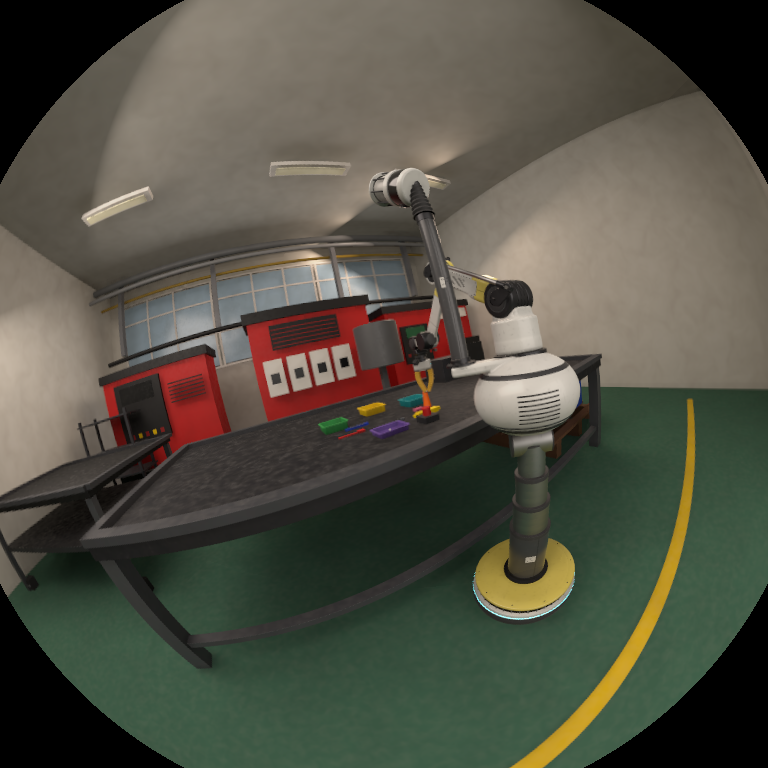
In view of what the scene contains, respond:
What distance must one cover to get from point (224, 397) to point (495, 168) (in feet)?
24.651

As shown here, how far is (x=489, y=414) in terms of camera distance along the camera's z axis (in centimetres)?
66.6

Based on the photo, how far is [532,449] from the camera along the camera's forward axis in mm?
692

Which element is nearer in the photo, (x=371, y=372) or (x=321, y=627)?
(x=321, y=627)

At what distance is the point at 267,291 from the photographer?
5.571 m

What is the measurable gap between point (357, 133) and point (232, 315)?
15.195 feet

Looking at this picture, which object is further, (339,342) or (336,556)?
(339,342)

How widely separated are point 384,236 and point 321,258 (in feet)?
5.499

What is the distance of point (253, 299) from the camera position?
17.764 ft

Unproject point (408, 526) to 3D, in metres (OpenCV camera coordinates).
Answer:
(0.180, 1.046, 1.715)

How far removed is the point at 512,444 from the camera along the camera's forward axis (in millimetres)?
716

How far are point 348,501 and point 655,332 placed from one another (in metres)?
4.656

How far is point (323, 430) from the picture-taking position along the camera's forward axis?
1558mm

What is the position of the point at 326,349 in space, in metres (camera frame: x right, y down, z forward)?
(-0.925, -0.555, 4.105)

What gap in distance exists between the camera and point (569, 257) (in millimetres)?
3376

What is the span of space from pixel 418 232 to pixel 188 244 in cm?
571.8

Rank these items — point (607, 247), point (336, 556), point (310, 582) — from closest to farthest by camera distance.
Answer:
point (310, 582) < point (336, 556) < point (607, 247)

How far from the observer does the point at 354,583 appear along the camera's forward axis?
48.11 inches

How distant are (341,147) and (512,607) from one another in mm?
4823

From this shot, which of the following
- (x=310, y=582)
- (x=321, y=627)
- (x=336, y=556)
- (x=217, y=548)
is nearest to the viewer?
(x=321, y=627)

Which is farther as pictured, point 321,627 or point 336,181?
point 336,181

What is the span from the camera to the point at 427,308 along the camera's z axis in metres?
5.240

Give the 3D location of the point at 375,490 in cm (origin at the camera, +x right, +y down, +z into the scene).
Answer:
(-3.0, 37.3, 86.3)
